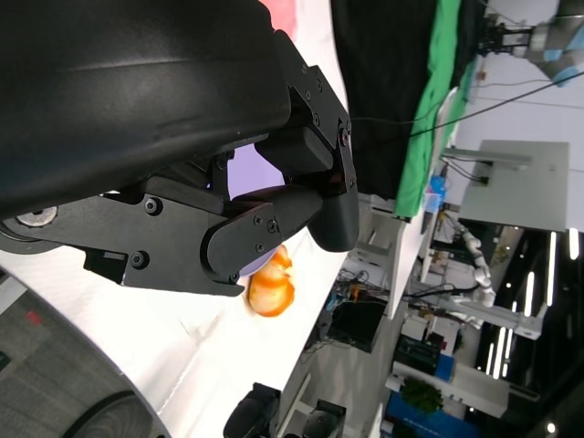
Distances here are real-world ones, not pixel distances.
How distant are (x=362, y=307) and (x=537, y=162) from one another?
1.777 metres

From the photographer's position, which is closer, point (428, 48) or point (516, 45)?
point (428, 48)

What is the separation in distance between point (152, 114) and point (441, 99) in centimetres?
109.6

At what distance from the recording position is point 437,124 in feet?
3.441

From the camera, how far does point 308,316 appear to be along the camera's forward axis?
0.791 metres

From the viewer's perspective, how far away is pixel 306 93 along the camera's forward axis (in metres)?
0.120

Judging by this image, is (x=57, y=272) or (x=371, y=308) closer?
(x=57, y=272)

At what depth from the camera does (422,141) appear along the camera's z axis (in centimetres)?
98.1

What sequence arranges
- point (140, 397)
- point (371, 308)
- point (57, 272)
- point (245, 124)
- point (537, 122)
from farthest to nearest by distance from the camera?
point (371, 308)
point (537, 122)
point (140, 397)
point (57, 272)
point (245, 124)

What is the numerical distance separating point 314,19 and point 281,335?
527mm

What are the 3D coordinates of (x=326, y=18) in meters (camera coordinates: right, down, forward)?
(0.044, -0.301, 0.539)

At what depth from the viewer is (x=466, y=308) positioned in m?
2.386

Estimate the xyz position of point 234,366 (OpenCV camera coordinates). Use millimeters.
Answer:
(-94, 220, 537)

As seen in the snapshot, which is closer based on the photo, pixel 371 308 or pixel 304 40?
pixel 304 40

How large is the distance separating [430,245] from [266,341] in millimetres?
2684

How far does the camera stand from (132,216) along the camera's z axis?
80mm

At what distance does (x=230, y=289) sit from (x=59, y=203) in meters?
0.055

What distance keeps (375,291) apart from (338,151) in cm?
279.3

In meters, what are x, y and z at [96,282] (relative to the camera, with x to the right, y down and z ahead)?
(-0.162, 0.051, 0.290)

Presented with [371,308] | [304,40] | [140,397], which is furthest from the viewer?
[371,308]

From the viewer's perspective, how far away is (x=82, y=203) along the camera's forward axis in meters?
0.071

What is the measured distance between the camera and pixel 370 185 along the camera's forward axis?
3.837 ft

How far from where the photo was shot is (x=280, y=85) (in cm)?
8.8
